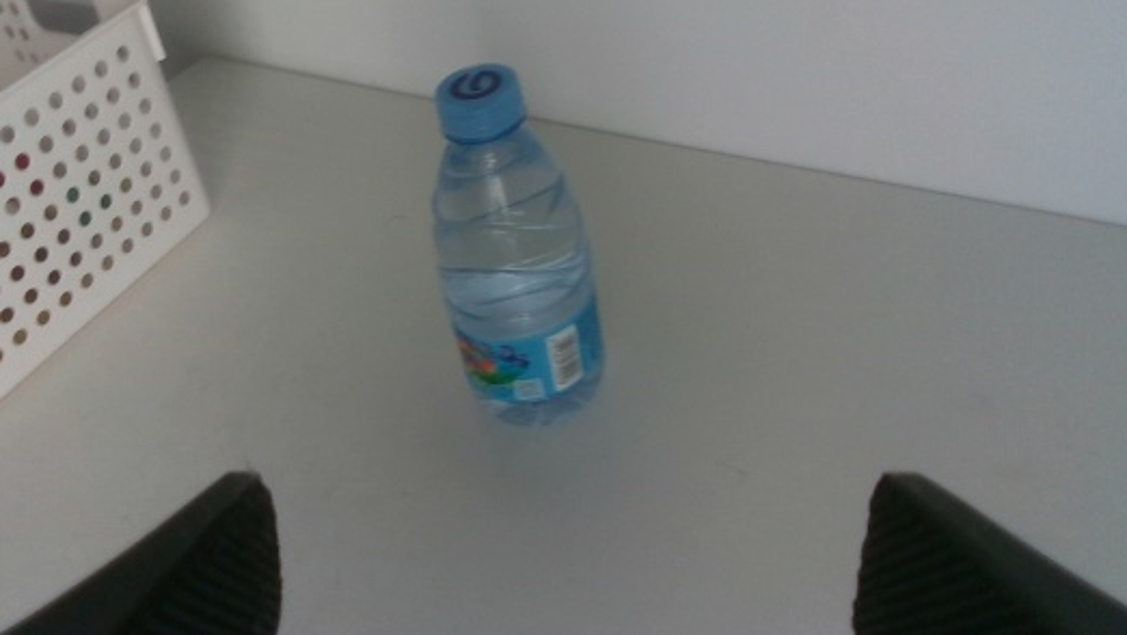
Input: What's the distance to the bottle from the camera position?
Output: about 0.385 meters
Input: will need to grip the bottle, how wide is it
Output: about 0.061 meters
